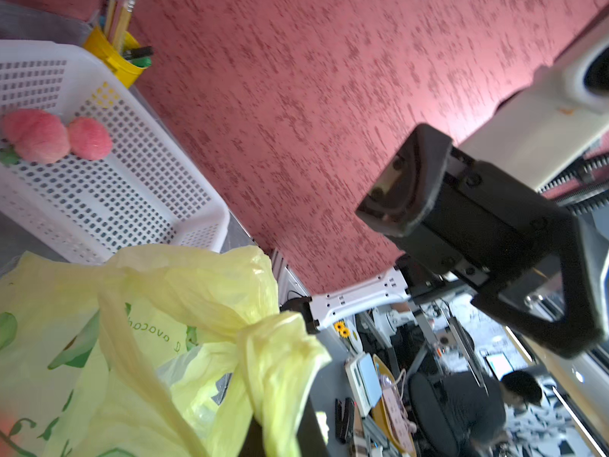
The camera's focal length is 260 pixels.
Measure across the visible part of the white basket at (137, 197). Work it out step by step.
Real size ≈ 25.4 cm
Edges: (16, 221), (118, 81)
Size in pixels = √((118 - 16)² + (221 - 81)²) = 173 px
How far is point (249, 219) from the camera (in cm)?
83.8
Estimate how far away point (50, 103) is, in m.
0.398
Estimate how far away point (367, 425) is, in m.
0.771
